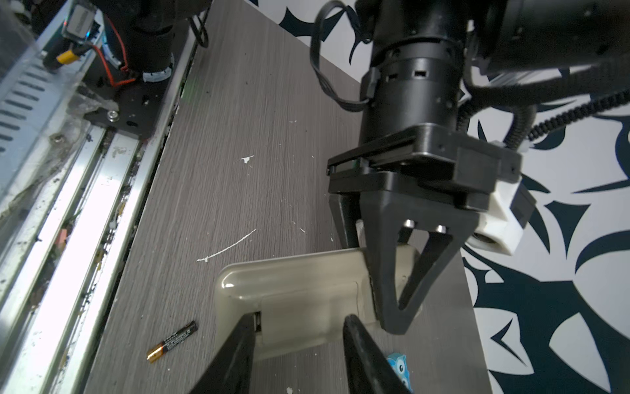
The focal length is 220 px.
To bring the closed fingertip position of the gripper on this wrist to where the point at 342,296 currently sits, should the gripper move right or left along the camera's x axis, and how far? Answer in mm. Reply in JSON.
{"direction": "right", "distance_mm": 24}

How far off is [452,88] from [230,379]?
16.2cm

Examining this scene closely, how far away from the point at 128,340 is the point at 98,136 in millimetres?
194

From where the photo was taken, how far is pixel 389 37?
0.430 feet

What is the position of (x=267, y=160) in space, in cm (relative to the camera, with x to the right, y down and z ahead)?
(-5.2, -5.8, 34.2)

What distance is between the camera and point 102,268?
0.204 metres

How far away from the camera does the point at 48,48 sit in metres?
0.228

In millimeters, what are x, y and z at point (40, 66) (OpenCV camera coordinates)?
(-261, -126, 221)

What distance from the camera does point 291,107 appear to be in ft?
1.341

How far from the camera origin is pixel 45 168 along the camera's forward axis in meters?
0.201

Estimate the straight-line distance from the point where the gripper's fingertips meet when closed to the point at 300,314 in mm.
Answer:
22

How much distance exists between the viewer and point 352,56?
1.945ft

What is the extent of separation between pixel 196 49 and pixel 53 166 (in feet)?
0.785

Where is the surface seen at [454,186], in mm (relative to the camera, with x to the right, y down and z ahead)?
(73, -6, 104)

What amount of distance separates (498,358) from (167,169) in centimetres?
76.3

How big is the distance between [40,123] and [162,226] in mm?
139

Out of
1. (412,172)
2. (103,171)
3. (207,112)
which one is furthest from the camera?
(207,112)

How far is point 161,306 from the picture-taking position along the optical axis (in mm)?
219

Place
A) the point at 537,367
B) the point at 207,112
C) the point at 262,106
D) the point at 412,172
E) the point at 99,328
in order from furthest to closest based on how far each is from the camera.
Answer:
1. the point at 537,367
2. the point at 262,106
3. the point at 207,112
4. the point at 99,328
5. the point at 412,172

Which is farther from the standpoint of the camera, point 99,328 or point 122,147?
point 122,147

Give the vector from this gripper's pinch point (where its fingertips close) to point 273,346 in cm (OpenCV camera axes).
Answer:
(-1.2, 1.9, 1.8)

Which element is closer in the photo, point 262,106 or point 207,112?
point 207,112

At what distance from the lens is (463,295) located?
1.755 ft

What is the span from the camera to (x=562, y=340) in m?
0.444

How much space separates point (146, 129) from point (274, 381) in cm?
30.6

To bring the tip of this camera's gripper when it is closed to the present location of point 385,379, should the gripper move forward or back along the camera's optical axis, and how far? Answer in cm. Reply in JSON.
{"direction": "back", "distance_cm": 3.4}

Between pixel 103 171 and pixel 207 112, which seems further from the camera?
pixel 207 112
